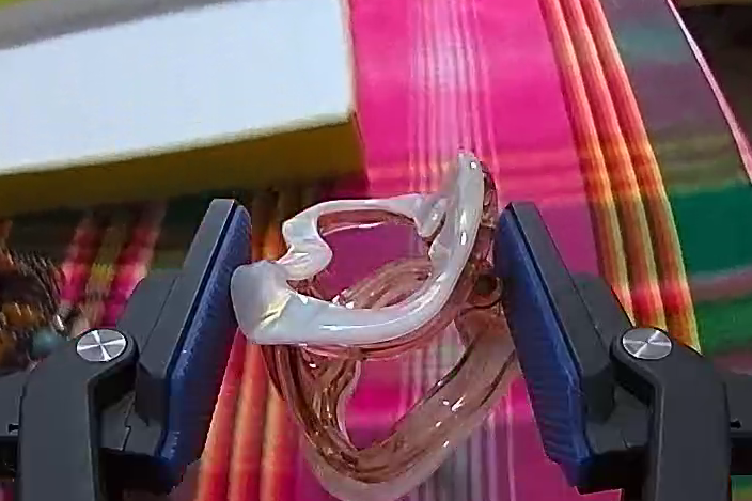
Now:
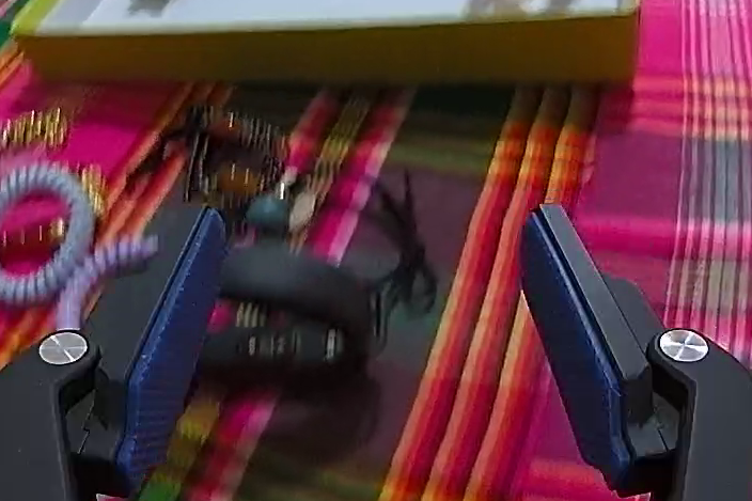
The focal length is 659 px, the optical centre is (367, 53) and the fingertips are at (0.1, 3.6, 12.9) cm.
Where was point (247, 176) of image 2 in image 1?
[30, 310]
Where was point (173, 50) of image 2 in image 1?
out of view
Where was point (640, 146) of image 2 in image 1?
[372, 236]
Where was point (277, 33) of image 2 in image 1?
[34, 176]
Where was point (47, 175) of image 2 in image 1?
out of view
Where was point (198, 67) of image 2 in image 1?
out of view
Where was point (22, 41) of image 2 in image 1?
out of view
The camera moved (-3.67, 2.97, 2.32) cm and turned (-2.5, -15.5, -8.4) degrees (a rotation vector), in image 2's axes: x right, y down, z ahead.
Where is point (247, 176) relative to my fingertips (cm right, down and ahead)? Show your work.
Match in image 1: (30, 310)
Lens distortion: too large to triangulate
Depth ≈ 21.8 cm
Right of the camera ≈ -4.1 cm
Down from the camera ≈ 4.2 cm
Offset = (right, down, depth) − fingertips = (-4.1, 4.2, 21.8) − (0.1, 3.6, 12.9) = (-4.2, 0.6, 8.9) cm
Is that point where the fingertips would close? no
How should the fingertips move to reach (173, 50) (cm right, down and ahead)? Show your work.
Match in image 1: out of view, so can't triangulate
Depth ≈ 26.4 cm
Right of the camera ≈ -8.0 cm
Down from the camera ≈ -0.1 cm
Offset = (right, down, depth) − fingertips = (-8.0, -0.1, 26.4) − (0.1, 3.6, 12.9) = (-8.1, -3.7, 13.5) cm
Is that point where the fingertips would close? no
